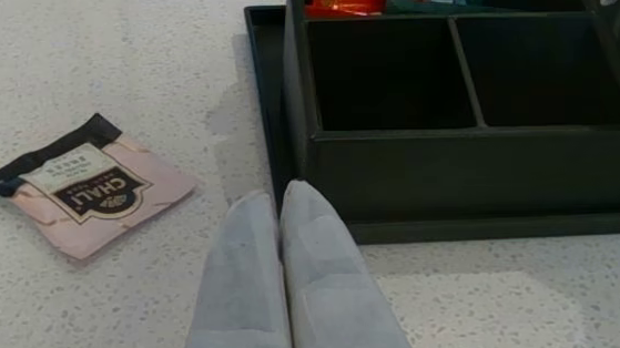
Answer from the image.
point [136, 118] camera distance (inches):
17.5
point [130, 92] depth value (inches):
18.3
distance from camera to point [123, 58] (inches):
19.6
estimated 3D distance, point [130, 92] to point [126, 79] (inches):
0.7
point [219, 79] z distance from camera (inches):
18.9
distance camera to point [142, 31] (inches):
20.6
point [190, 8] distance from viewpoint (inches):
21.5
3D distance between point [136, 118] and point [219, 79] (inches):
2.5
